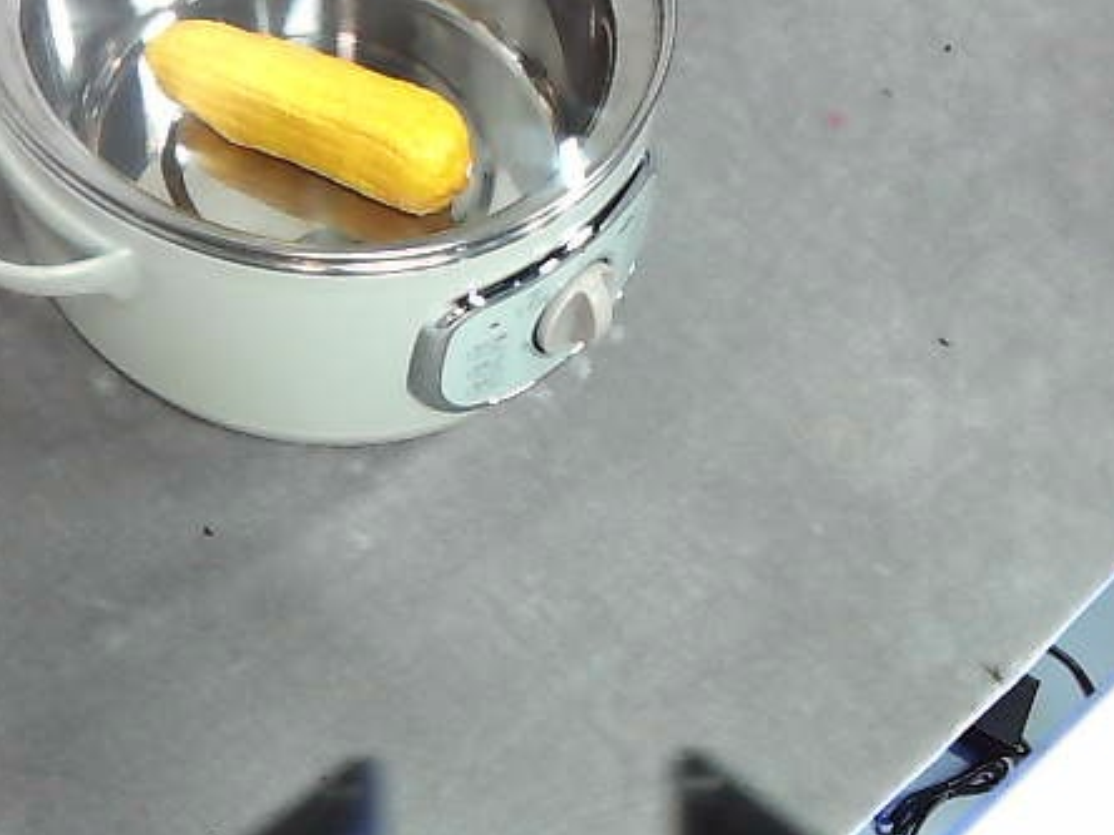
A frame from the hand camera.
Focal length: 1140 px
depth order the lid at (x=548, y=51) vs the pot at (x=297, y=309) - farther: The lid.
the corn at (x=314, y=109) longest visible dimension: 5 in.
